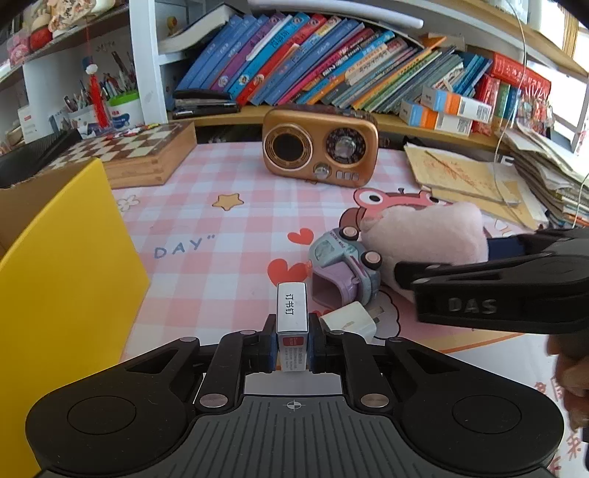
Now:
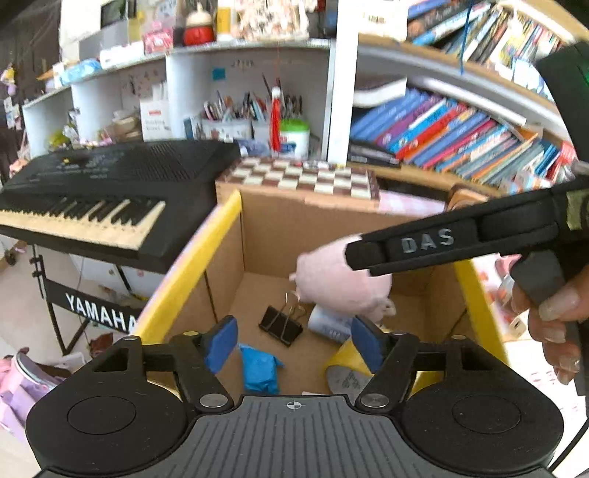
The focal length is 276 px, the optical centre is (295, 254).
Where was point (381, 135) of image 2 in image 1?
[216, 79]
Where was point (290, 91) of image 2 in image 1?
hidden
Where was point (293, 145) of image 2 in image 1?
[126, 117]
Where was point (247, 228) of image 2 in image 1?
out of view
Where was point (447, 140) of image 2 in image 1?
[306, 63]
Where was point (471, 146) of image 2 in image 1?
[341, 64]
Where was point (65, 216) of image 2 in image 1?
out of view
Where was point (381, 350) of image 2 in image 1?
on the gripper
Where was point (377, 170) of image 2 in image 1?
[206, 119]
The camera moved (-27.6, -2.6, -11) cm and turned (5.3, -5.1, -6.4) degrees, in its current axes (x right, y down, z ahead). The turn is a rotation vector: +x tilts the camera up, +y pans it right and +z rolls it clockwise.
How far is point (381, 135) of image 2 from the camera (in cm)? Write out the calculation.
Same point in image 1: (216, 79)
Lens distortion: too large to triangulate
Depth: about 57.8 cm
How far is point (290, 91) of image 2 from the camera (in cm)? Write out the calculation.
Same point in image 1: hidden, so can't triangulate
Depth: about 69.5 cm
